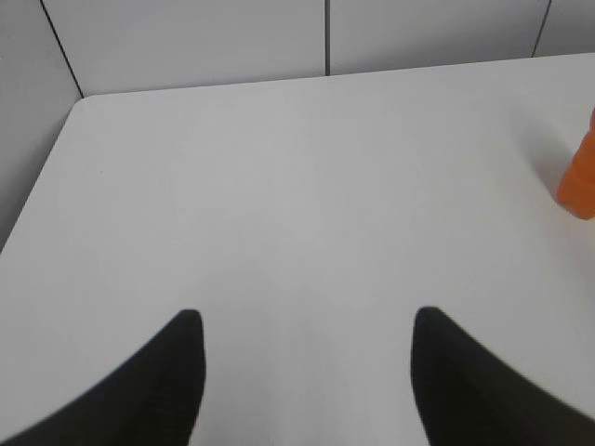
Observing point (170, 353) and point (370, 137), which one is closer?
point (170, 353)

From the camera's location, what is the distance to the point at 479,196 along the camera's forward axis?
510 mm

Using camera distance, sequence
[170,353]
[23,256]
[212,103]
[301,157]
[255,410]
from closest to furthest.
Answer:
[170,353] < [255,410] < [23,256] < [301,157] < [212,103]

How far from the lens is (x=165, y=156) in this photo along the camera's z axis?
1.951ft

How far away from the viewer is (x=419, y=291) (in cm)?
42.3

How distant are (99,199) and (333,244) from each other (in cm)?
28.2

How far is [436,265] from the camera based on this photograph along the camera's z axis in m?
0.44

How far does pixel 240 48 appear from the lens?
0.70 metres

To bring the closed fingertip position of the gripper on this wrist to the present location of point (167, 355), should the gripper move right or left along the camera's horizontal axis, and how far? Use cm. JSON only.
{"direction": "left", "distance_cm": 2.9}

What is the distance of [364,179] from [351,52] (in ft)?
0.93

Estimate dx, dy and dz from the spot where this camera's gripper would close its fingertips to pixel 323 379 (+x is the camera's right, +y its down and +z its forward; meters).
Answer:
(0.018, 0.105, 0.246)

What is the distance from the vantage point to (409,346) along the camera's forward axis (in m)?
0.38

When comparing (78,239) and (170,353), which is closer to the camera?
(170,353)

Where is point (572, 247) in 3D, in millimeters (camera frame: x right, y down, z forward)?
(269, 39, 452)

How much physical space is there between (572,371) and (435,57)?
0.54 metres

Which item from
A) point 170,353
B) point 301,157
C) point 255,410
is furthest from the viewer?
point 301,157

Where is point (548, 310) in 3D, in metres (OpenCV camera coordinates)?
(0.219, 0.090, 0.402)

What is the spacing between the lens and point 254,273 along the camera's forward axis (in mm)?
448

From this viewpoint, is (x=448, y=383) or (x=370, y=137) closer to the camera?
(x=448, y=383)

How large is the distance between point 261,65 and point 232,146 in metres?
0.19

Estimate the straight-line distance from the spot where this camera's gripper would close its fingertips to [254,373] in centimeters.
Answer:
27.6

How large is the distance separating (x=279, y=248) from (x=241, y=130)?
227 mm

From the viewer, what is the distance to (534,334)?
15.20 inches

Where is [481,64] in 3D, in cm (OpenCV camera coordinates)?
(29.1, -22.7, 73.1)

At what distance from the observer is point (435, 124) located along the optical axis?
24.33 inches

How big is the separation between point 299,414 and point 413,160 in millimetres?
336

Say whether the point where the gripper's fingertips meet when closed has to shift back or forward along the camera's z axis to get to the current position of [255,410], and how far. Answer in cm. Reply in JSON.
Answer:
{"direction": "forward", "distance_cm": 23.1}
